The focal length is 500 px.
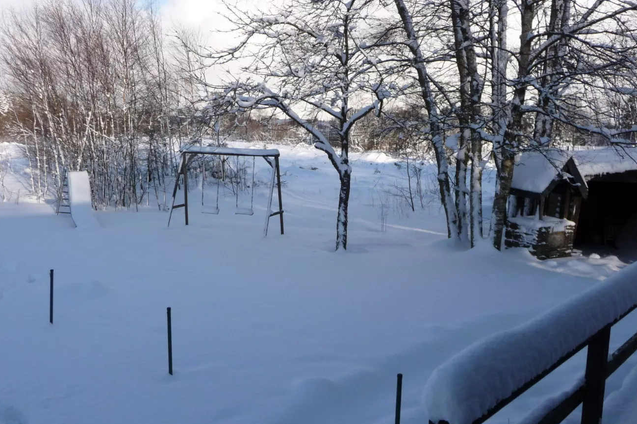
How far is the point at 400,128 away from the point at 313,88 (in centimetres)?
186

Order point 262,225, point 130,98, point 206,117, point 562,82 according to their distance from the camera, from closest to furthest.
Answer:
point 562,82
point 206,117
point 262,225
point 130,98

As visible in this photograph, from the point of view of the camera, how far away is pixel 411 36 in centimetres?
1001

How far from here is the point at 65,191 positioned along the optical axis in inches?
599

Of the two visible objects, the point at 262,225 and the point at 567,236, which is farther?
the point at 262,225

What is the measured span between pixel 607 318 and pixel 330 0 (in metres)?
8.56

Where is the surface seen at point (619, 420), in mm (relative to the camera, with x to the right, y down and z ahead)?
(1705, 1183, 2855)

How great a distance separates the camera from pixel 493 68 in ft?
29.9

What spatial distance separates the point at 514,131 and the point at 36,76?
50.0 feet

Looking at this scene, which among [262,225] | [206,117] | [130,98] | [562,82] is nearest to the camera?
[562,82]

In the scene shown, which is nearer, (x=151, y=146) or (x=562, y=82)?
(x=562, y=82)

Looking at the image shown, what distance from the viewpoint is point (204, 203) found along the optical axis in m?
19.1

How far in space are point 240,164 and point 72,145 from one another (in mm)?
10529

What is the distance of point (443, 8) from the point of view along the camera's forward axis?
1009cm

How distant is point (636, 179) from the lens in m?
11.0

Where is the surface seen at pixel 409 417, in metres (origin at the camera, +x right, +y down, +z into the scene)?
(0.73, 1.65, 4.02)

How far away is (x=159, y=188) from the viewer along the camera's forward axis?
2108 cm

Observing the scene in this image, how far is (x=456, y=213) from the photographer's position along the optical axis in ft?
36.7

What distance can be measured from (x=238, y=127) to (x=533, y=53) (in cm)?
569

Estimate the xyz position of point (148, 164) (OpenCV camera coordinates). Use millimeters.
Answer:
(-6984, -1931, 20581)

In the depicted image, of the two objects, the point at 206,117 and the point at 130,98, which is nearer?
the point at 206,117

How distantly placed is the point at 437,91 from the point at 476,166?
1763 millimetres

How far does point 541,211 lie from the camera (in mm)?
9720
